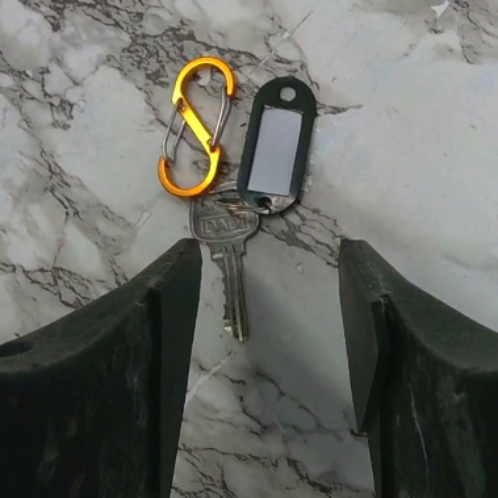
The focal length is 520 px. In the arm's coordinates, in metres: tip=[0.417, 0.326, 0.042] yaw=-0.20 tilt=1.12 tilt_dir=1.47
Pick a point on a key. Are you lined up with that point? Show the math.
Key: at (225, 262)
Going straight down, the gripper lands at: (285, 255)
Offset right in the picture ≈ -0.020 m
Offset up in the picture ≈ -0.002 m
Picture right, in the arm's axes = (cos(yaw), sin(yaw)) = (cos(-0.20), sin(-0.20)) = (0.980, -0.199)
Picture up, in the arm's axes = (-sin(yaw), cos(yaw)) = (0.199, 0.980)
Move = offset right × picture right + offset up × picture up = -0.020 × (0.980, -0.199) + (-0.002) × (0.199, 0.980) = (-0.020, 0.002) m
Goal = tip + move = (0.417, 0.326) + (-0.020, 0.002) = (0.397, 0.328) m
Distance to move = √((-0.020)² + 0.002²) = 0.02010 m
Lined up (within 0.02 m)? 0.02010 ≥ 0.02, so no
